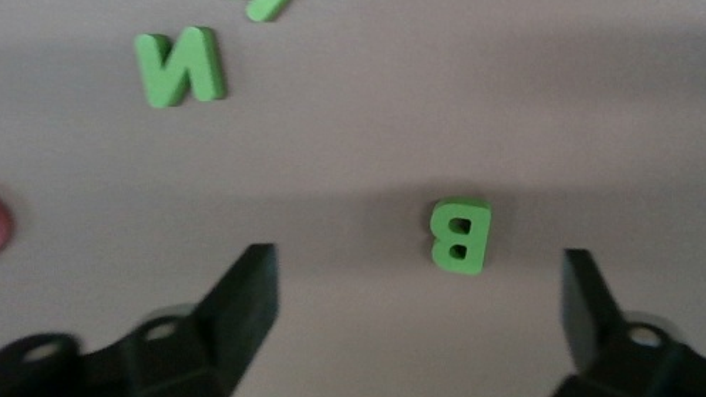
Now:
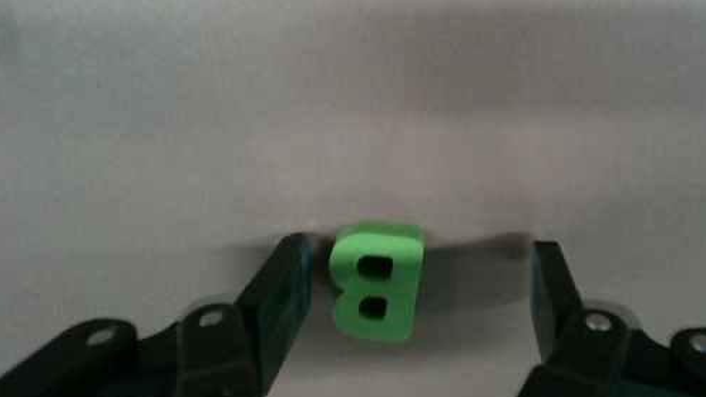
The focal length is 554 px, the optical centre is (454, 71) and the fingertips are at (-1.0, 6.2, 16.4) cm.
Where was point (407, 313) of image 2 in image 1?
[479, 257]
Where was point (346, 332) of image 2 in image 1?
[440, 265]
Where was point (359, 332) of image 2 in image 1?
[449, 266]
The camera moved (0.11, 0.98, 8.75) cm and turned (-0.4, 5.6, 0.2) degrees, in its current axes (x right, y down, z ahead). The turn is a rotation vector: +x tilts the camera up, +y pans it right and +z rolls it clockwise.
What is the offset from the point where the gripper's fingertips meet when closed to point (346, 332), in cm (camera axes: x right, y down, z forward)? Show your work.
Match in image 1: (440, 265)
Lens distortion: small
With the camera's turn undone = (440, 265) rotated by (0.4, -5.6, -0.2) degrees = (386, 262)
Shift in y = 262 − 332 = -70 px
Pixels from centre = 262 − 71 = 191 px
Depth = (focal length × move down − pixels from centre × move ahead) / shift = (554 × 0.98 − 191 × 8.75) / (-70) = (542.92 − 1671.25) / (-70) = -1128.33 / (-70) = 16.1 cm
Right of the camera = (x − centre x) × depth / focal length = (346 − 454) × 16.1 / 554 = -3.1 cm
Down from the camera = (y − centre y) × depth / focal length = (332 − 71) × 16.1 / 554 = 7.6 cm
Offset = (right, down, depth) − fingertips = (-3.1, 7.6, 16.1) − (-1.0, 6.2, 16.4) = (-2.1, 1.4, -0.3) cm
Is that point where the fingertips would close? maybe
